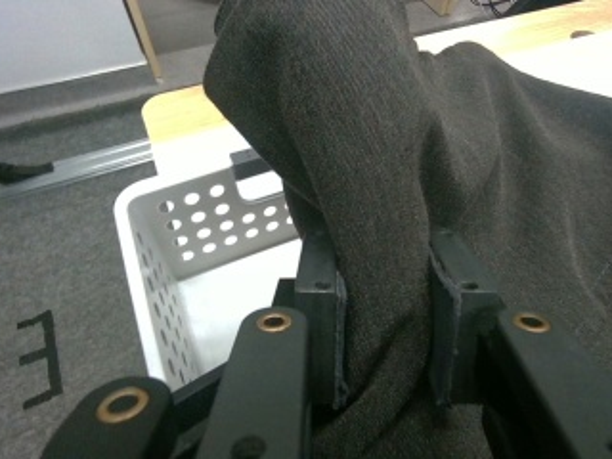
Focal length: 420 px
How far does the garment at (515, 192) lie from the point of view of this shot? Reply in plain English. The garment at (515, 192) appears at a camera distance of 16.5 cm.
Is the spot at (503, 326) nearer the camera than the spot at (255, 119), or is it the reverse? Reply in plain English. Of the spot at (503, 326) and the spot at (255, 119), the shallower in depth is the spot at (503, 326).
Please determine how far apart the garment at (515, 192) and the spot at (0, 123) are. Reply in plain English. The direct distance between the garment at (515, 192) and the spot at (0, 123) works out to 153.9 cm.
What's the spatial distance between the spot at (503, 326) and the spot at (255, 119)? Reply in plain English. The straight-line distance between the spot at (503, 326) and the spot at (255, 119) is 6.6 cm.
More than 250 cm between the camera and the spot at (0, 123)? no
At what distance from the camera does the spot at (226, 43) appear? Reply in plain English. From the lens, the spot at (226, 43) is about 8.7 cm away.
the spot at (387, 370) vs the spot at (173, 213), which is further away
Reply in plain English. Between the spot at (387, 370) and the spot at (173, 213), the more distant from the lens is the spot at (173, 213).
